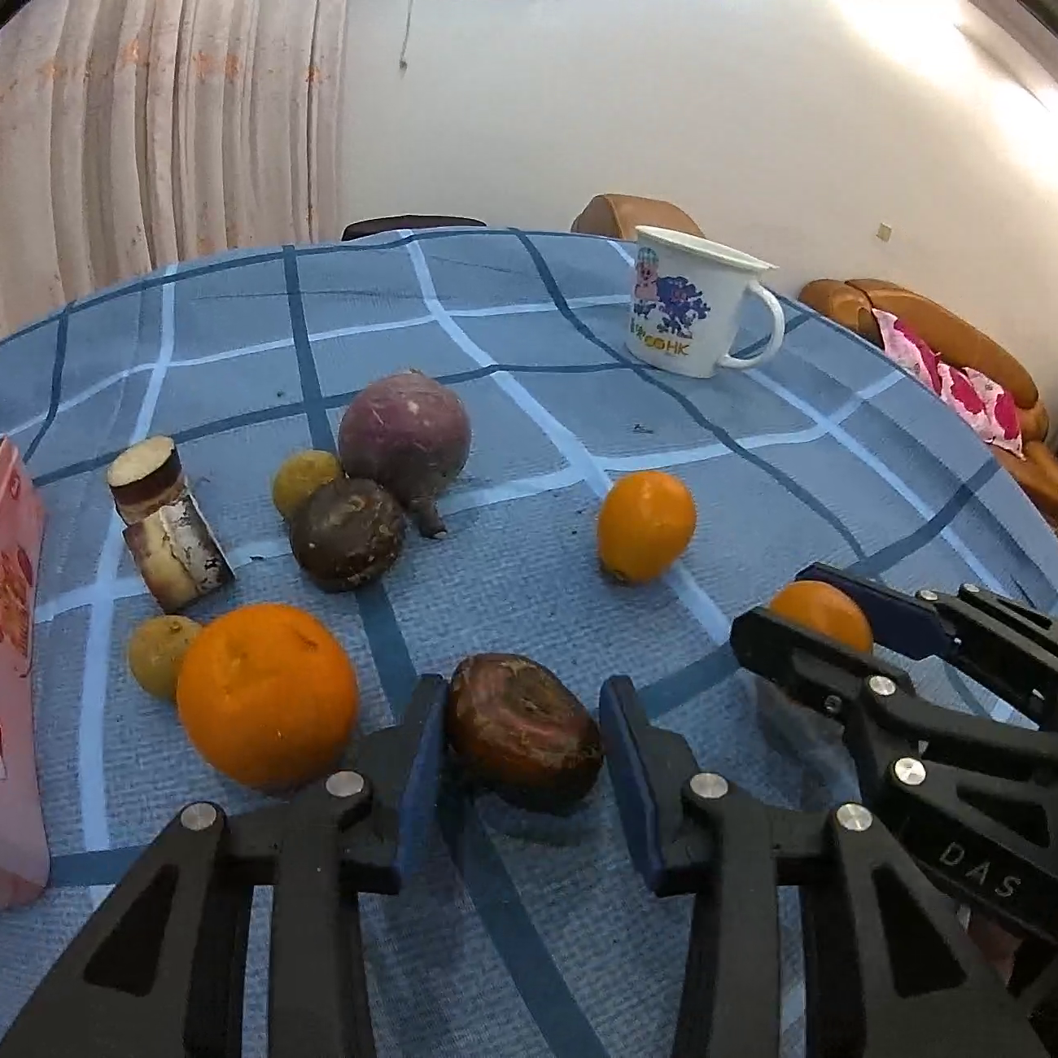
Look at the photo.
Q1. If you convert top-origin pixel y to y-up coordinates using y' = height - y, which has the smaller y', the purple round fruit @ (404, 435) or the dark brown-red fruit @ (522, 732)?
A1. the dark brown-red fruit

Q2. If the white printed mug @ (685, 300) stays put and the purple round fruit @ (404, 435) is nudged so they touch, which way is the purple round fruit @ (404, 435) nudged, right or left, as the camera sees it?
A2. right

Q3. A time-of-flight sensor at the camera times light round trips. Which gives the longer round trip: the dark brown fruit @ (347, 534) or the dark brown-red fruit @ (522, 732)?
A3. the dark brown fruit

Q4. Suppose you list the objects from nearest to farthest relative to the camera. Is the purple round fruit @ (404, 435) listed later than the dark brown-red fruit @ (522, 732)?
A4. yes

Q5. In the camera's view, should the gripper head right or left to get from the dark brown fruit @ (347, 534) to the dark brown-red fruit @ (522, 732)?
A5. right

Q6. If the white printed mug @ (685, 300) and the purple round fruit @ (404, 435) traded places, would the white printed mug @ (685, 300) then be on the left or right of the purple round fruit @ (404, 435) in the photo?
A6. left

